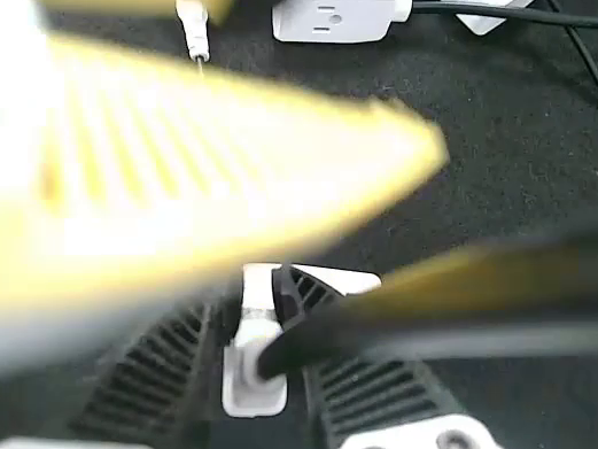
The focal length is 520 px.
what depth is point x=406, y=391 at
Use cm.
Roughly 9 centimetres
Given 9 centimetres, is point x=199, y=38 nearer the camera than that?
No
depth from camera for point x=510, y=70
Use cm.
Roughly 23 centimetres
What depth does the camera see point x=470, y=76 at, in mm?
Roughly 225 millimetres
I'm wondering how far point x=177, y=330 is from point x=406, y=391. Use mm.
Roughly 45 millimetres
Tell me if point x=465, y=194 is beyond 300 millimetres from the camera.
No
